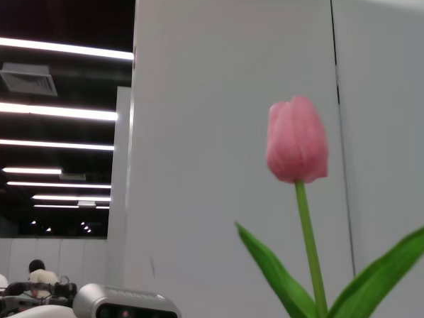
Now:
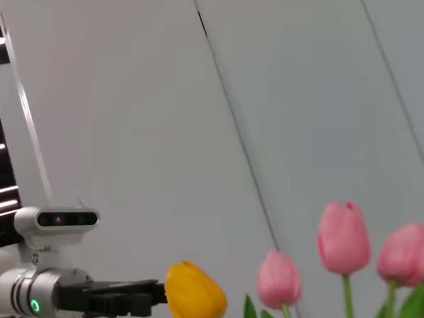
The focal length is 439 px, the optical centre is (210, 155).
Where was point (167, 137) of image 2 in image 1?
[269, 219]
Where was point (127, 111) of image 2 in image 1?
[232, 178]
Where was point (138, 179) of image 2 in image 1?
[223, 258]
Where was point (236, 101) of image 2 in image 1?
[362, 198]
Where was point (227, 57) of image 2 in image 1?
[364, 145]
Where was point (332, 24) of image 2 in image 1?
out of view
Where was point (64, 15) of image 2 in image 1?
[197, 62]
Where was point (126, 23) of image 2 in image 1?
[259, 82]
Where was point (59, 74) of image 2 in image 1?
[174, 123]
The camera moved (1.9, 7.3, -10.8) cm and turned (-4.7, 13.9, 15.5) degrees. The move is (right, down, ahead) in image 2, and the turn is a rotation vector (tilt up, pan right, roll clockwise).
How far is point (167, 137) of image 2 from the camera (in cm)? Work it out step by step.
Match in image 1: (269, 219)
Lens distortion: small
Corrected for the turn = (269, 219) rotated by (4.7, -13.9, -15.5) degrees = (173, 179)
Disparity in y = 179 − 137 = 42 px
Pixels from centre = 179 − 155 = 24 px
Depth = (focal length × move down − pixels from centre × move ahead) ÷ disparity = (439 × 7.3 − 24 × (-10.8)) ÷ 42 = (3204.7 − (-259.2)) ÷ 42 = 3463.9 ÷ 42 = 82.5 cm
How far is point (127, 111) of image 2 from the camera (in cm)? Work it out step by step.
Match in image 1: (232, 178)
Lens distortion: small
Corrected for the turn = (232, 178) rotated by (4.7, -13.9, -15.5) degrees = (126, 150)
Disparity in y = 150 − 111 = 39 px
Pixels from centre = 150 − 155 = -5 px
Depth = (focal length × move down − pixels from centre × move ahead) ÷ disparity = (439 × 7.3 − (-5) × (-10.8)) ÷ 39 = (3204.7 − 54) ÷ 39 = 3150.7 ÷ 39 = 80.8 cm
